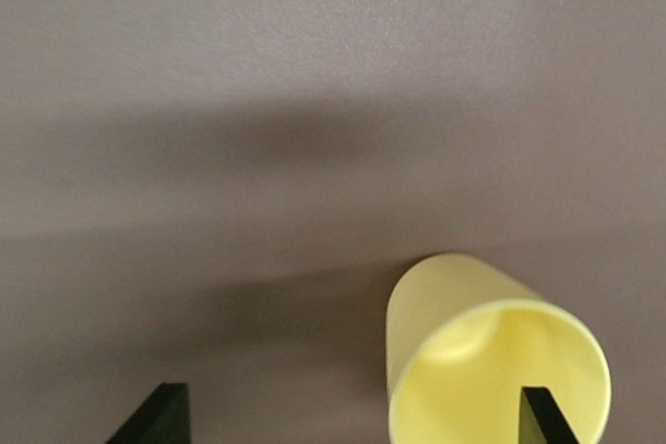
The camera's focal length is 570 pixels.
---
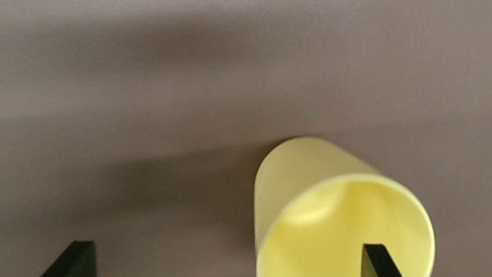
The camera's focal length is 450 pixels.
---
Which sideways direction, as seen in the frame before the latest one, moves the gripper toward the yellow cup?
right
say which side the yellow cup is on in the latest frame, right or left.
right
